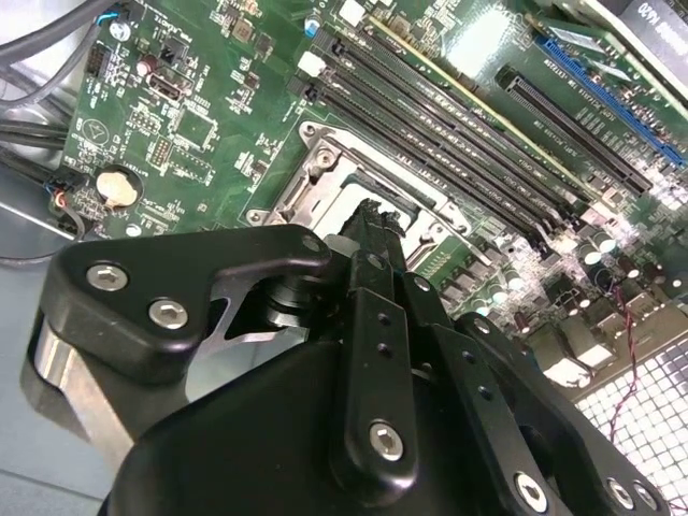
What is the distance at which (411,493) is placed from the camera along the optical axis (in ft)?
0.208

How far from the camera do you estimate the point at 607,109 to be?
0.185 metres

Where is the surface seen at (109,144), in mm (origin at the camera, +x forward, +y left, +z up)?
(206, 113, 54)

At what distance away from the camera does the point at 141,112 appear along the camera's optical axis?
0.196m

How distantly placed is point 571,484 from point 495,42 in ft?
0.530

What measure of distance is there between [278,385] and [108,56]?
17.7cm

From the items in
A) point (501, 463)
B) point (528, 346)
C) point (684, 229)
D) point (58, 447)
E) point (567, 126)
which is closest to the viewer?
point (501, 463)

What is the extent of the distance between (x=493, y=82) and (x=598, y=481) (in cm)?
15.8

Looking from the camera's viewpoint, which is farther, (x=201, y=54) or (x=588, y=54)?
(x=201, y=54)

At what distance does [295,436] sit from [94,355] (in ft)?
0.114

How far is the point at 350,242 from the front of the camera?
0.134m

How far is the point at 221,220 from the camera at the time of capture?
229 millimetres

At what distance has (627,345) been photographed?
0.238 metres

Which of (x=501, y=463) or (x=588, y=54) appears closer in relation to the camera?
(x=501, y=463)

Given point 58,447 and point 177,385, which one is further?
point 58,447

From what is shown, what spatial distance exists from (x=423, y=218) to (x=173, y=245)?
15.1 cm

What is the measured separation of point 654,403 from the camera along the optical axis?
0.698 feet

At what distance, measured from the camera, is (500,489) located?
62 millimetres

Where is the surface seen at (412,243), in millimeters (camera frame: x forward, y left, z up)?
(225, -37, 7)

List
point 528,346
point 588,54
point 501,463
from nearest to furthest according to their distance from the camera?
1. point 501,463
2. point 588,54
3. point 528,346

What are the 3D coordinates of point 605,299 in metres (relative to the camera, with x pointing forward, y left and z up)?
(0.244, -0.152, -0.025)

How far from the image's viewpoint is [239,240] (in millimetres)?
97

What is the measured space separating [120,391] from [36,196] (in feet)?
0.722
